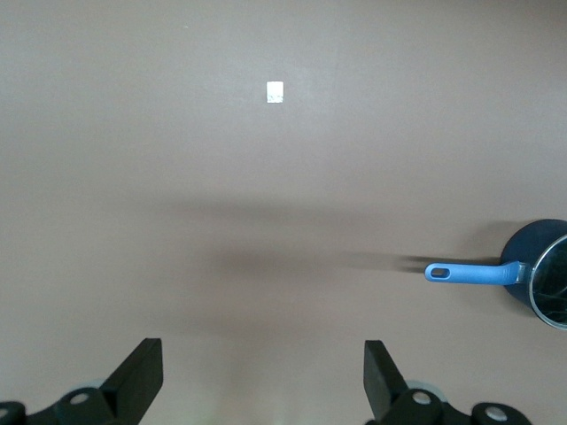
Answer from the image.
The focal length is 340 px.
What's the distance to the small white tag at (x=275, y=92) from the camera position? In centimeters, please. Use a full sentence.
The distance from the camera to the small white tag at (x=275, y=92) is 53.3 cm.
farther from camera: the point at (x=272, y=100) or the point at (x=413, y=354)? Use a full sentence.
Between the point at (x=272, y=100) and the point at (x=413, y=354), the more distant from the lens is the point at (x=413, y=354).
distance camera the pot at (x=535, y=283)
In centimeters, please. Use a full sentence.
The distance between the lens and the pot at (x=535, y=283) is 52.8 cm.
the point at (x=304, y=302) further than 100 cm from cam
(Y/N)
N
